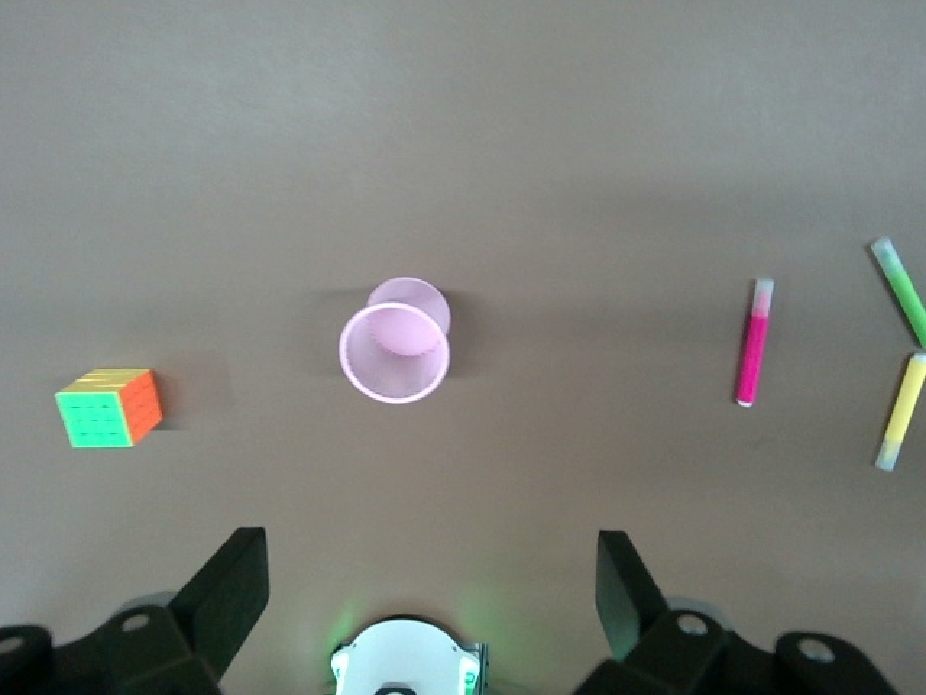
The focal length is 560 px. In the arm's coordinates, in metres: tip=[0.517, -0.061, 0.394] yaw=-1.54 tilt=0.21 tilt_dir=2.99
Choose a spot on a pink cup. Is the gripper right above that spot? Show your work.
Pink cup: pixel (394, 342)
Where the gripper would land: (472, 296)
Offset right in the picture: about -0.078 m
Offset up in the picture: about -0.045 m
Picture right, in the arm's axes = (cos(yaw), sin(yaw)) = (cos(-1.54), sin(-1.54)) = (0.031, -1.000)
Picture up, in the arm's axes = (-sin(yaw), cos(yaw)) = (1.000, 0.031)
Move = offset right * picture right + offset up * picture up = -0.078 * (0.031, -1.000) + (-0.045) * (1.000, 0.031) = (-0.047, 0.077) m
Goal = tip + move = (0.517, -0.061) + (-0.047, 0.077) = (0.470, 0.016) m
Length of the move = sqrt((-0.047)^2 + 0.077^2) = 0.090 m
Lined up (within 0.02 m)? 0.090 >= 0.02, so no
